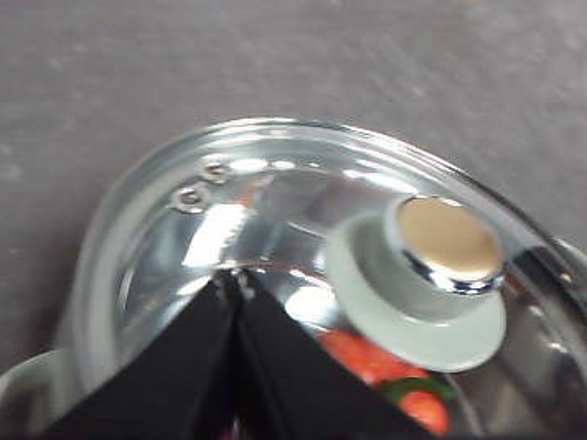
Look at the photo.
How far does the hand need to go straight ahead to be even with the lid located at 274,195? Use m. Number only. 0.225
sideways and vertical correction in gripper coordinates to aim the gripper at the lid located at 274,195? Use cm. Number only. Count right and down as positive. 1.9, 7.9
